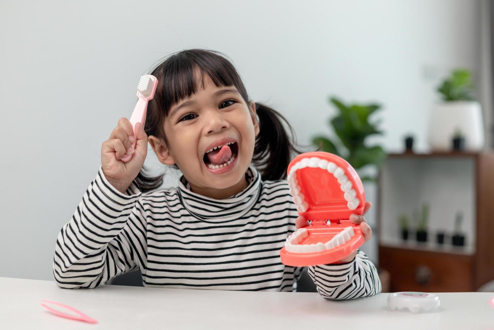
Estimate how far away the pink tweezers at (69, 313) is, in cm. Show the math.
Edge pixels: (40, 303), (97, 322)
Real size across the view ~ 7.6 cm
Size in pixels = sqrt((97 - 40)**2 + (322 - 303)**2) = 60 px
Focal length ~ 490 px
Depth = focal length * real size / size in pixels = 490 * 7.6 / 60 = 62.1 cm
